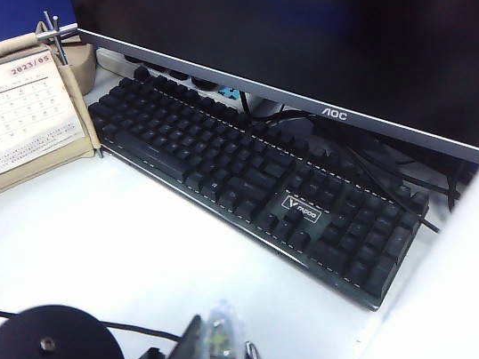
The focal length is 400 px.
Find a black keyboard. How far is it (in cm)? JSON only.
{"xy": [257, 176], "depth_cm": 46.4}
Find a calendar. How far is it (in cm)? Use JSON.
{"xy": [13, 118], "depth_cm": 46.0}
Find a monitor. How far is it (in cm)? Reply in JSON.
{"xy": [393, 43], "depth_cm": 33.6}
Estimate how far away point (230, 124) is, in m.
0.524
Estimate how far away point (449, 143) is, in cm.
37.0
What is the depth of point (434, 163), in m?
0.503
